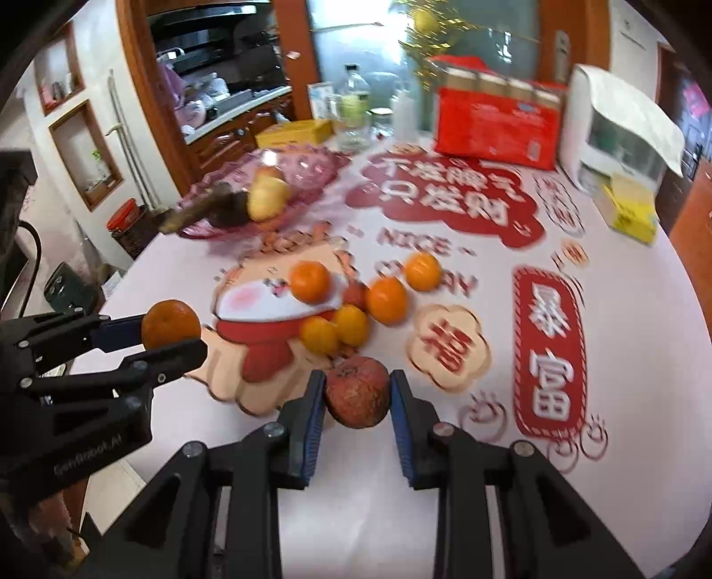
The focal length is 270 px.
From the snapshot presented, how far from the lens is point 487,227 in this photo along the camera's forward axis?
34.4 centimetres

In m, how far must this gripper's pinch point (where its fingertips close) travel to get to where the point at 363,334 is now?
0.116

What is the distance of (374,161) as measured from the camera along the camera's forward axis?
0.493 meters

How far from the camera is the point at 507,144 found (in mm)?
427

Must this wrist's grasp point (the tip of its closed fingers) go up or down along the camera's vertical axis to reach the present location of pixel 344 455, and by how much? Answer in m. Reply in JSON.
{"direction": "down", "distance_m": 0.085}

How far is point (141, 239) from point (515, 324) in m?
1.532

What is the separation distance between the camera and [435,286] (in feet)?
0.908

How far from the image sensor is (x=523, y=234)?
331 millimetres

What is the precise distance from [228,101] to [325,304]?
1680 mm

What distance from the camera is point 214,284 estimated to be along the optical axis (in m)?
0.332

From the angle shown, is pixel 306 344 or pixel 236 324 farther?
pixel 236 324

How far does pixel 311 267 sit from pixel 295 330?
0.217 feet

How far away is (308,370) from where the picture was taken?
248mm

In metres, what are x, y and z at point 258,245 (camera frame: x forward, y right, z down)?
(0.367, -0.142, -0.088)

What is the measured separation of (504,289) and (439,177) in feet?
0.870

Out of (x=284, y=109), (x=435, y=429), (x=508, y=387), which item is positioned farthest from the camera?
(x=284, y=109)

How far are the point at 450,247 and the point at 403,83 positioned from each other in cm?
56.5

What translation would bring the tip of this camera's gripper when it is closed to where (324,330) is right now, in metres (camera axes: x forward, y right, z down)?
(0.113, -0.030, -0.015)

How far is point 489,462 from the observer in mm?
62

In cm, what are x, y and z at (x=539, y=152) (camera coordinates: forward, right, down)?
(41.9, 39.3, -33.3)

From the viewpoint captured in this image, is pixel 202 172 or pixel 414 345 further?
pixel 202 172

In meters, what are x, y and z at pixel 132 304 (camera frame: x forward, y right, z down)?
(0.334, -0.368, -0.004)

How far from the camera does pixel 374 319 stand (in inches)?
10.75

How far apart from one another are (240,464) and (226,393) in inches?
8.10

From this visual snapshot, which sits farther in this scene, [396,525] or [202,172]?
[202,172]

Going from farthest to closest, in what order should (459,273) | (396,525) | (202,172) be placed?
(202,172) > (459,273) > (396,525)

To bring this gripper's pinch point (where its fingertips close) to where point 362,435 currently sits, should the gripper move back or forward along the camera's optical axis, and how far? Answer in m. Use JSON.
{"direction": "forward", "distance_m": 0.079}
